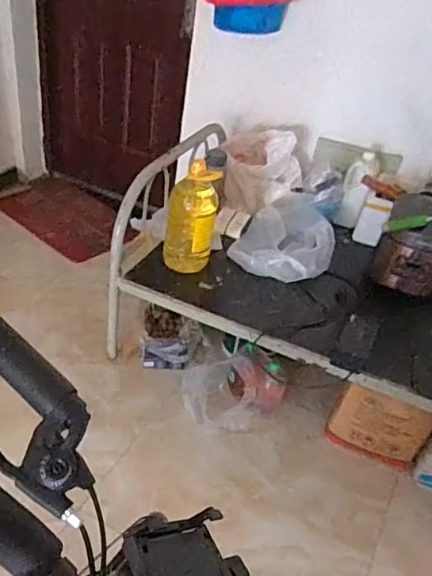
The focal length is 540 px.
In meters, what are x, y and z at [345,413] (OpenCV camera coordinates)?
(0.423, 0.434, 1.844)

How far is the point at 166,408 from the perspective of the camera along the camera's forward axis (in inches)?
72.00

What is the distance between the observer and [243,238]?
2.087 metres

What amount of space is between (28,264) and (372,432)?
175.5 centimetres

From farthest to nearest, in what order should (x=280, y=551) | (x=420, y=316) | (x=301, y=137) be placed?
(x=301, y=137), (x=420, y=316), (x=280, y=551)

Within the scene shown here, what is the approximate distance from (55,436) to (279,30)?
2199 mm

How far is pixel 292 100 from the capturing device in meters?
2.434

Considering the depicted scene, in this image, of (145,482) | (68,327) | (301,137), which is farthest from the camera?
(301,137)

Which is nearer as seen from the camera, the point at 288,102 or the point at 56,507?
the point at 56,507

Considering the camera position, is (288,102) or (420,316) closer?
(420,316)

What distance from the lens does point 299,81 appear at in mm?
2377

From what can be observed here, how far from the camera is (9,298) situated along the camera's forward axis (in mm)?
2466

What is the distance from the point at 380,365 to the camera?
2051mm

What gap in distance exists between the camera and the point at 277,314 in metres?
1.781

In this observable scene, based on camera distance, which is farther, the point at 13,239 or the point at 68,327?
the point at 13,239

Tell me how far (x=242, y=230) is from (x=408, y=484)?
41.86 inches

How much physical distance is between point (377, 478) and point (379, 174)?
44.82 inches

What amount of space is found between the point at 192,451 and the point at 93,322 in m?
0.842

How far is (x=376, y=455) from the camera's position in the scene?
1830 millimetres

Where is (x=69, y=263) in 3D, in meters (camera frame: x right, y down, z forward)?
(-0.734, -0.112, 2.637)

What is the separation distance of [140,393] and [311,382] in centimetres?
66.7

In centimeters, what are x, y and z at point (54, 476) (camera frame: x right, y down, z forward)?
(-12.6, 14.7, 38.7)

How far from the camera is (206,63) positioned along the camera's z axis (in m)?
2.479
